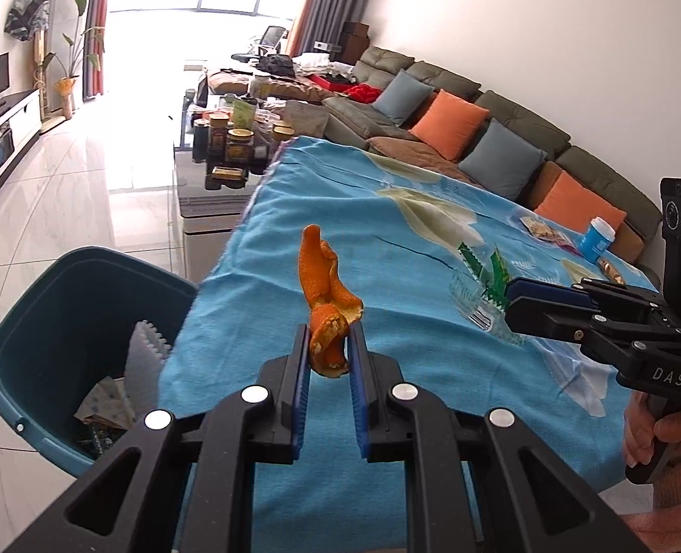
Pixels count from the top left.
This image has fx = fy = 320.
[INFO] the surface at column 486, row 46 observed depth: 168.3 cm
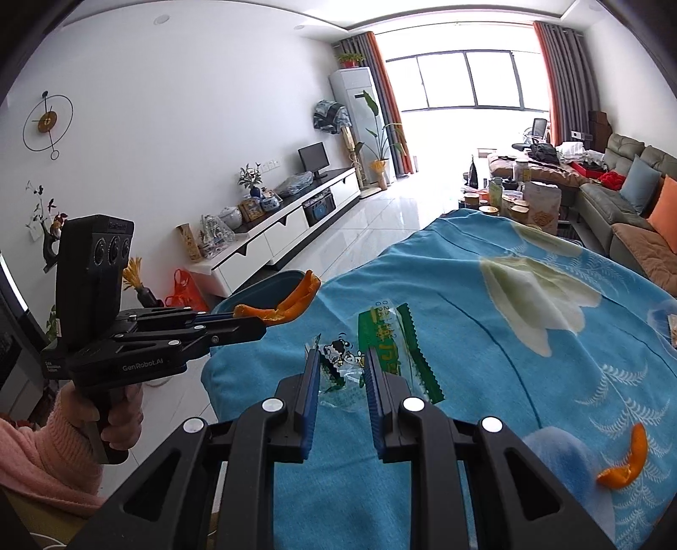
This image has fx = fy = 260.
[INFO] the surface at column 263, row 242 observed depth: 180.3 cm
